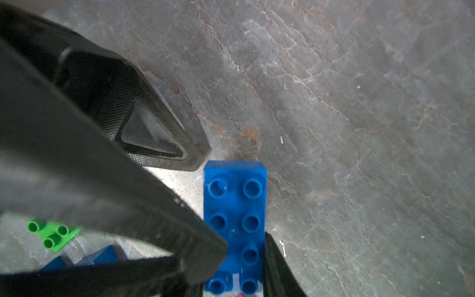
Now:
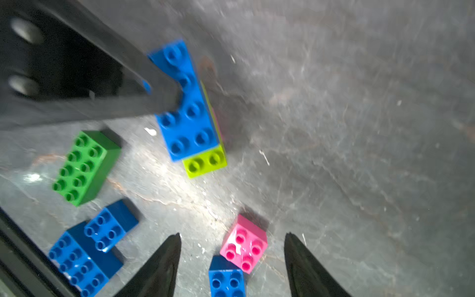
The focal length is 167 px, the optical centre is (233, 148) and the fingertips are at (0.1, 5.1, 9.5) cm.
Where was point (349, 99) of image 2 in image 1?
[381, 218]
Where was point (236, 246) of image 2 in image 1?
out of view
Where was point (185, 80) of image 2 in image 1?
[255, 219]
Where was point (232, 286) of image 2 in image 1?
out of view
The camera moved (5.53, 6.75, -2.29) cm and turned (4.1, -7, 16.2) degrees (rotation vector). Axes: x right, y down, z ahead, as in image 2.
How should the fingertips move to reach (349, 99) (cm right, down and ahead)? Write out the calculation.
In image 1: (381, 218)
Lens distortion: small
Without the rotation = (381, 218) rotated by (-4.1, 7, -16.2) degrees = (446, 188)
Shift in x = 446 - 349 = 97 px
Pixels from centre = 446 - 233 = 213 px
Depth = (focal length * move right - pixels from centre * move ahead) / shift = (167 * 5.53 - 213 * (-2.29)) / 97 = (923.51 - (-487.77)) / 97 = 1411.28 / 97 = 14.5 cm
Right of the camera ~ 10.1 cm
Down from the camera ~ -4.0 cm
Offset = (right, down, depth) - fingertips = (10.1, -4.0, 14.5) - (0.1, 5.1, 9.5) = (10.0, -9.1, 5.0) cm
Between the fingers? no
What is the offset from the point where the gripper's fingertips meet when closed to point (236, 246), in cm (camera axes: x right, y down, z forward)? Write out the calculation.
In image 1: out of view, so can't triangulate
Estimated depth ~ 14.6 cm
Right of the camera ~ 0.3 cm
Down from the camera ~ 8.0 cm
Offset = (right, down, depth) - fingertips = (0.3, 8.0, 14.6) - (0.1, 5.1, 9.5) = (0.2, 2.9, 5.1) cm
Between the fingers? no
